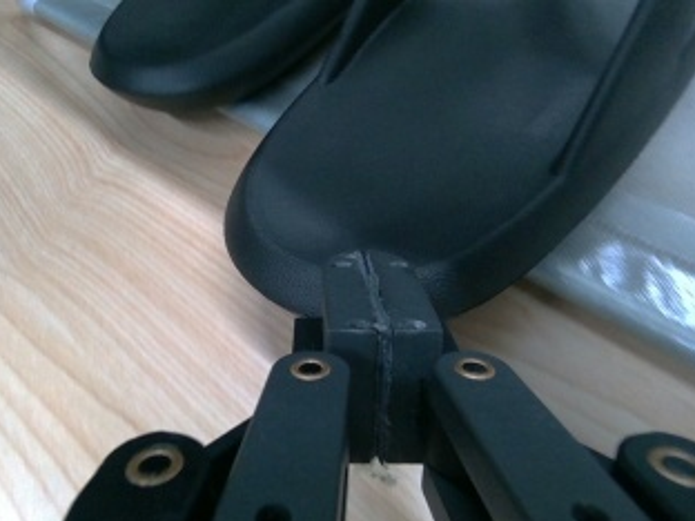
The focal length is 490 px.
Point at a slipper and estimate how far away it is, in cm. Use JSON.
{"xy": [186, 52], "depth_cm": 17.9}
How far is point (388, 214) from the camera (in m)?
0.12
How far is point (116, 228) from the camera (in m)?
0.19
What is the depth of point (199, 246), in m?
0.18
